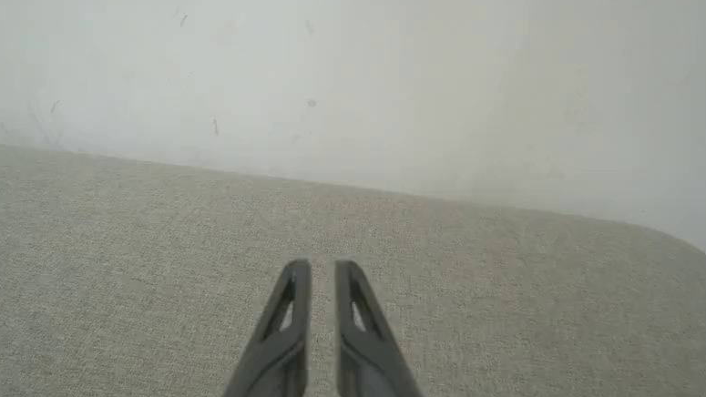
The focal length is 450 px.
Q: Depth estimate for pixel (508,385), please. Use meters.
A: 0.270 meters.
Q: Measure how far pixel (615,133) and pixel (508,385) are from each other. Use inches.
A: 15.2 inches.
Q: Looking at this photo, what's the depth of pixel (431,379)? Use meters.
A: 0.264 meters.
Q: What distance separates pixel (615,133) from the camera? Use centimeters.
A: 53.6 centimeters.
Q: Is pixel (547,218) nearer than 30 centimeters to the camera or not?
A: No.
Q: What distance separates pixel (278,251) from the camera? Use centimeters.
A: 34.6 centimeters.
